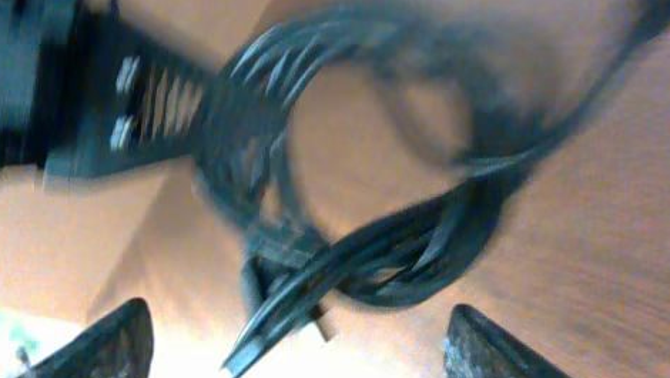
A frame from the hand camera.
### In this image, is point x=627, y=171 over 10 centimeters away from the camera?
yes

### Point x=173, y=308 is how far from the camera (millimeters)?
I'd say 609 millimeters.

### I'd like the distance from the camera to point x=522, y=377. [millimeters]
Estimated at 68 millimeters.

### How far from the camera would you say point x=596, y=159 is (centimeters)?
Estimated at 29.7 centimeters.

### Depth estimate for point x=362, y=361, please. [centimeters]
Depth: 35.7 centimeters.

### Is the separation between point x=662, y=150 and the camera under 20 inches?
yes

